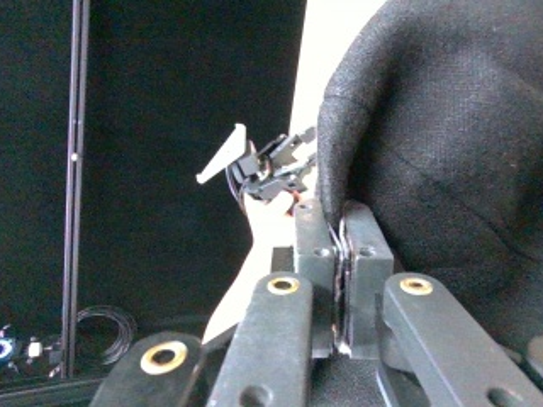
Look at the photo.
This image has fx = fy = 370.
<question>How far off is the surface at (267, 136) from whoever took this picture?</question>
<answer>1420 millimetres, roughly.</answer>
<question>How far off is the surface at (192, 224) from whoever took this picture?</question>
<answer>1418 millimetres, roughly.</answer>
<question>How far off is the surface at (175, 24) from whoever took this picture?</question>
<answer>1202 millimetres, roughly.</answer>
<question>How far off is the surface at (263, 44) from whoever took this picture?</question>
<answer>1317 millimetres, roughly.</answer>
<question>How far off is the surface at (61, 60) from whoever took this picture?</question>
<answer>1110 millimetres, roughly.</answer>
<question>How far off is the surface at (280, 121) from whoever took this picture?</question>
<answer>1423 millimetres, roughly.</answer>
